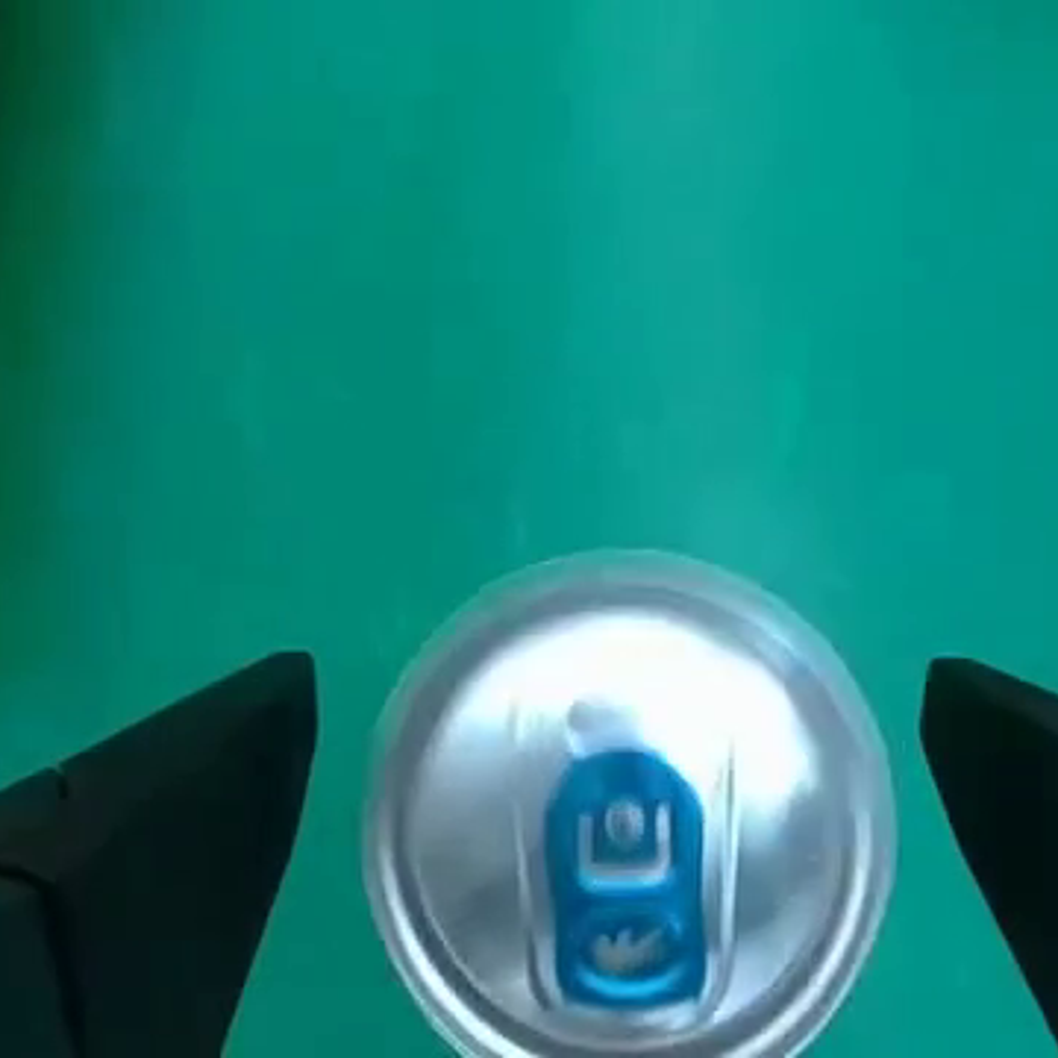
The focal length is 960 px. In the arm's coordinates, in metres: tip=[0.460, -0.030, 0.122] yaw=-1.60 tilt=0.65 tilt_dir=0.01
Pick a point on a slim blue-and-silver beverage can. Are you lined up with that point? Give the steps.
Slim blue-and-silver beverage can: at (630, 800)
Going straight down, the gripper lands at: (630, 698)
Error right in the picture: about -0.001 m
Error up in the picture: about -0.011 m
Picture right, in the arm's axes = (cos(yaw), sin(yaw)) = (cos(-1.60), sin(-1.60)) = (-0.029, -1.000)
Picture up, in the arm's axes = (-sin(yaw), cos(yaw)) = (1.000, -0.029)
Move = error right * picture right + error up * picture up = -0.001 * (-0.029, -1.000) + (-0.011) * (1.000, -0.029) = (-0.011, 0.001) m
Goal = tip + move = (0.460, -0.030) + (-0.011, 0.001) = (0.449, -0.029) m
Length of the move = sqrt((-0.011)^2 + 0.001^2) = 0.011 m
Lined up (within 0.02 m)? 0.011 < 0.02, so yes
